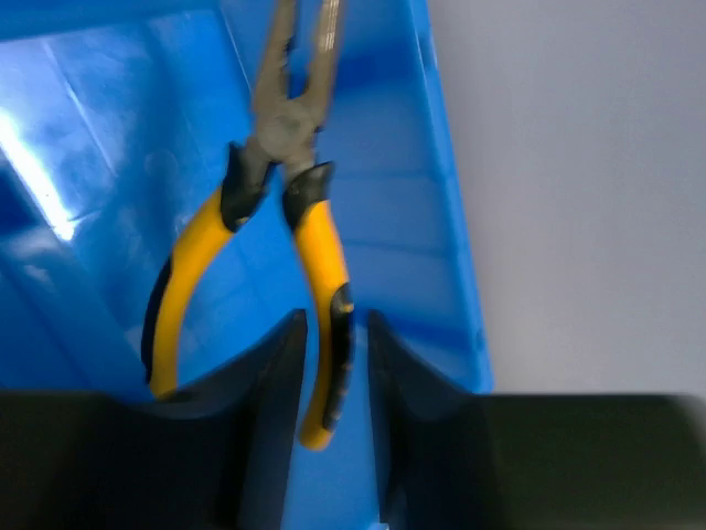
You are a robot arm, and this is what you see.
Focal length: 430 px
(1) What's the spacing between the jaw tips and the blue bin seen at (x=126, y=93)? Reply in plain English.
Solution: Close to 5.4 inches.
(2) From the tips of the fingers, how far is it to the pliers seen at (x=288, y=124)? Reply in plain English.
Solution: Approximately 2.7 inches.
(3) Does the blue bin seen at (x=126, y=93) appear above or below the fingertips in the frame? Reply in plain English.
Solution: In the frame, the blue bin seen at (x=126, y=93) is above the fingertips.
